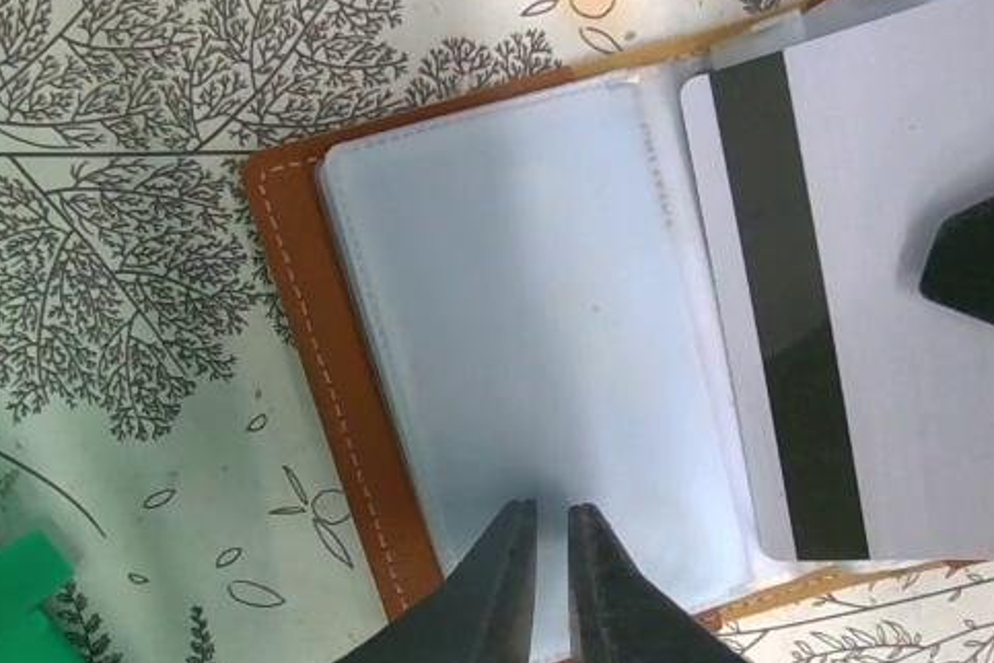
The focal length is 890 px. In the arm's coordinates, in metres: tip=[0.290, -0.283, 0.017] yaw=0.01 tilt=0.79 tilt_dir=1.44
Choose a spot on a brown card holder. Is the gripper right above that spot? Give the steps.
Brown card holder: at (287, 200)
Going straight down, the gripper lands at: (549, 512)
Offset right in the picture ≈ -0.044 m
Offset up in the picture ≈ 0.052 m
Picture right, in the arm's axes = (cos(yaw), sin(yaw)) = (cos(0.01), sin(0.01)) = (1.000, 0.010)
Picture up, in the arm's axes = (-sin(yaw), cos(yaw)) = (-0.010, 1.000)
Move = offset right × picture right + offset up × picture up = -0.044 × (1.000, 0.010) + 0.052 × (-0.010, 1.000) = (-0.045, 0.052) m
New position = tip + move = (0.290, -0.283) + (-0.045, 0.052) = (0.245, -0.231) m
Distance to move = √((-0.045)² + 0.052²) = 0.069 m
Lined up (within 0.02 m)? 0.069 ≥ 0.02, so no
